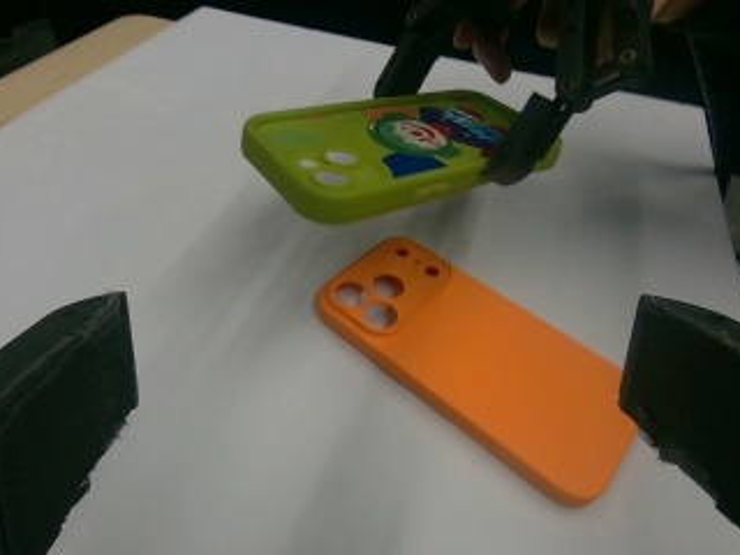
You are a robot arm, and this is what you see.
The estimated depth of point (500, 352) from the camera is 24.3cm.
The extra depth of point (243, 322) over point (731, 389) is 17.9cm.
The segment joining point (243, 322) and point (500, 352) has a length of 12.6cm.
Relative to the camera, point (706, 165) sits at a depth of 40.0cm.
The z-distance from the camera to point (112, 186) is 31.1cm.
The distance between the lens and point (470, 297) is 26.5cm.
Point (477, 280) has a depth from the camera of 27.4cm.
